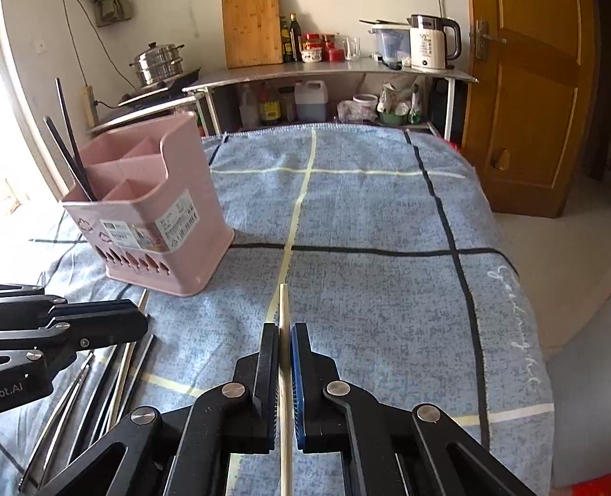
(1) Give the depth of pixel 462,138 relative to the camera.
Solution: 113.7 centimetres.
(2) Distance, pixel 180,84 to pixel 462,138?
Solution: 133.6 centimetres.
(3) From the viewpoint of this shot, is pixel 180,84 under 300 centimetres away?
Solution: Yes.
